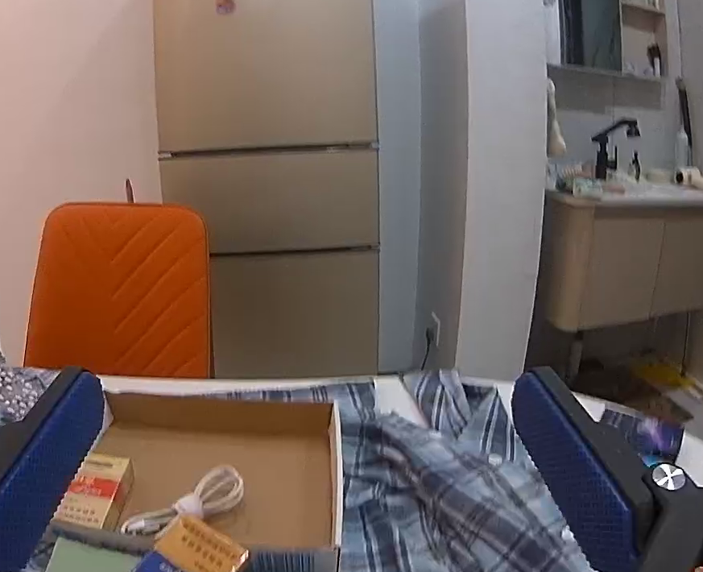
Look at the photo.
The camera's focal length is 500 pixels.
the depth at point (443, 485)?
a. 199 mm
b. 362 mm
b.

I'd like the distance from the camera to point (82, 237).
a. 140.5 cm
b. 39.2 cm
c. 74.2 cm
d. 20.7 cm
c.

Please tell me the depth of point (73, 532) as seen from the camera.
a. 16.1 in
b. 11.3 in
b.

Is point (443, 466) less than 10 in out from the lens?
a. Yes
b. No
b.

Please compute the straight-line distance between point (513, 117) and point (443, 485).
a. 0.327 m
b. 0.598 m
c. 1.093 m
c.

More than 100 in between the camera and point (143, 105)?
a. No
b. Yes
a.

